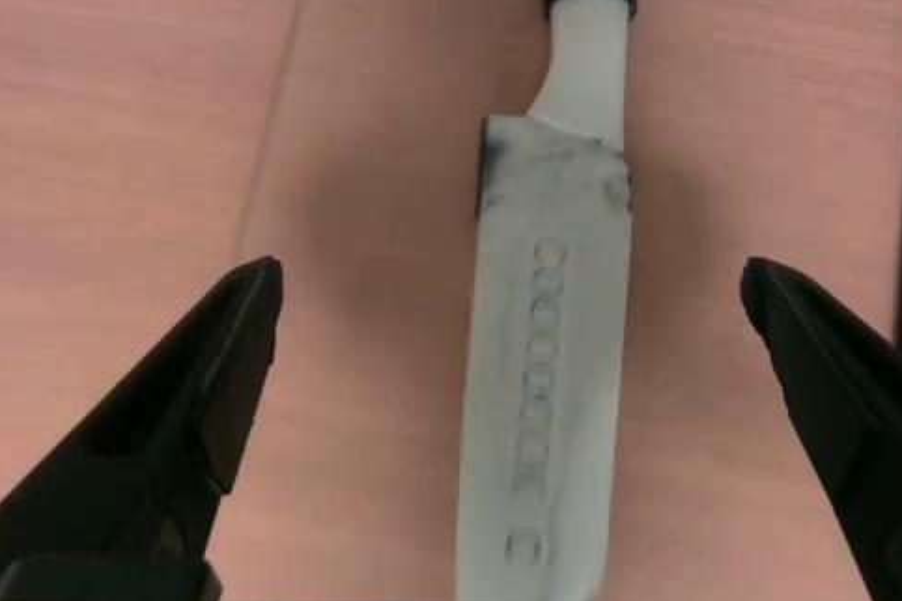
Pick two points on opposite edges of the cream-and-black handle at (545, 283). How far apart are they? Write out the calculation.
Real span ≈ 4.5 cm
Opposite edges: (474, 278), (629, 289)
Span in pixels = sqrt((629 - 474)^2 + (289 - 278)^2) = 155 px
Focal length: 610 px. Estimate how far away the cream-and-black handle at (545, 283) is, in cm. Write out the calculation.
Distance = focal length * real span / span in pixels = 610 * 4.5 / 155 = 17.7 cm
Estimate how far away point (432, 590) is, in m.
0.185
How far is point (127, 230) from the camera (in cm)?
20.2
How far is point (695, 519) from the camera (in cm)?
18.7
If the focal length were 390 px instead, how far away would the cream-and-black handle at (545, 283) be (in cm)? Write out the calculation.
Distance = focal length * real span / span in pixels = 390 * 4.5 / 155 = 11.3 cm
